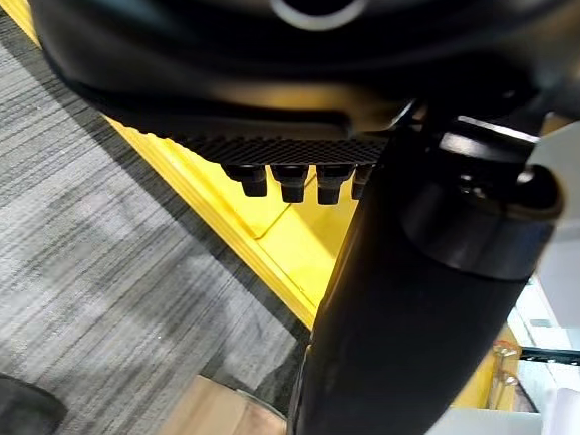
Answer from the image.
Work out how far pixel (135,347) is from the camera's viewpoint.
Estimated at 48.7 centimeters.
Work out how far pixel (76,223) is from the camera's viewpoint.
Estimated at 47.9 centimeters.
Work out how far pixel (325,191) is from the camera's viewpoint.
Estimated at 15.4 centimeters.
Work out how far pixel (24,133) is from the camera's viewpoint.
Estimated at 46.6 centimeters.
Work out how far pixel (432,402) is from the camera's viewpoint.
Estimated at 5.8 centimeters.
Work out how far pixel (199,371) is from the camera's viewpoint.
Estimated at 53.0 centimeters.
